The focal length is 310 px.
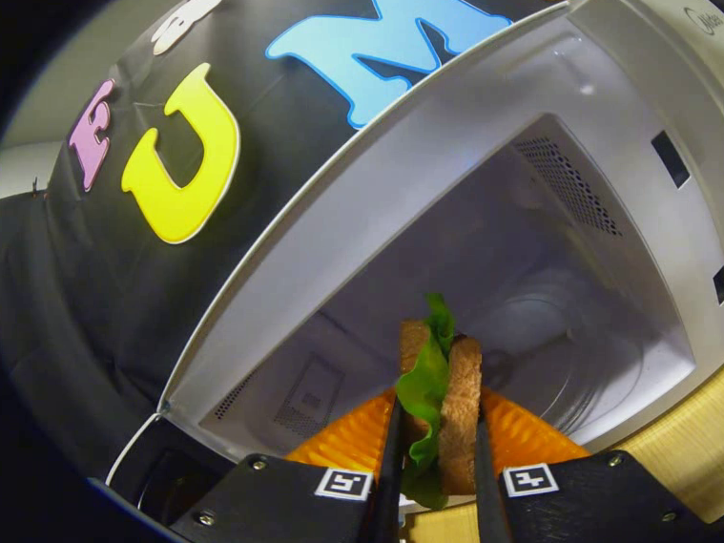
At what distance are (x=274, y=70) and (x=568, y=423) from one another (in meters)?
0.61

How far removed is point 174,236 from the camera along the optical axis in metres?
0.49

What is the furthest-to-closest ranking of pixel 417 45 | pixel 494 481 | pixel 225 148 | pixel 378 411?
pixel 225 148 → pixel 417 45 → pixel 378 411 → pixel 494 481

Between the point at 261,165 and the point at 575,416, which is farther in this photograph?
the point at 261,165

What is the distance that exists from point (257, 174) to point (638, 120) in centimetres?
46.7

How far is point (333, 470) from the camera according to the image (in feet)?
0.22

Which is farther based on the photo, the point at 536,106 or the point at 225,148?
the point at 225,148

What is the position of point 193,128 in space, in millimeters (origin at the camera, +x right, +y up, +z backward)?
(-323, 276, -435)

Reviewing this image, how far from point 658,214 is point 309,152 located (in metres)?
0.42

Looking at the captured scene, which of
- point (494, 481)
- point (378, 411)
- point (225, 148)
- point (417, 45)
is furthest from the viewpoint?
point (225, 148)

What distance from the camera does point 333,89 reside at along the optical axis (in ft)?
1.24

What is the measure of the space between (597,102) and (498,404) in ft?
0.44

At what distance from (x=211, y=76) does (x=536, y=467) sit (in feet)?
2.21

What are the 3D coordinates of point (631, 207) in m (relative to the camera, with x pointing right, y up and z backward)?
(0.088, 0.024, -0.070)

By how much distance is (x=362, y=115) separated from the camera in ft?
1.25

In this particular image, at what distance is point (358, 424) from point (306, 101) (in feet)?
1.51

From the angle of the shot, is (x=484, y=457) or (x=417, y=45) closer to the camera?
(x=484, y=457)

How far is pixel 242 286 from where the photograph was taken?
0.349ft

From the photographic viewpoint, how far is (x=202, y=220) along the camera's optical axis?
1.513 feet

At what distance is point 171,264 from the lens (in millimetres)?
509

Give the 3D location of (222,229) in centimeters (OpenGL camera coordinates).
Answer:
(-23.4, 7.4, -46.7)

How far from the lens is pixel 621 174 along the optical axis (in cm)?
6.6

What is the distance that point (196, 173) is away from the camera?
44.7cm
